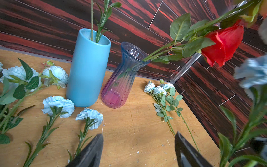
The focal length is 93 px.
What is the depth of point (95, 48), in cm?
20.8
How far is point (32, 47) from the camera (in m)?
0.35
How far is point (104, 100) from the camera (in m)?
0.35
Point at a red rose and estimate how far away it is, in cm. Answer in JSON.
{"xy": [222, 44], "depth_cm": 15.2}
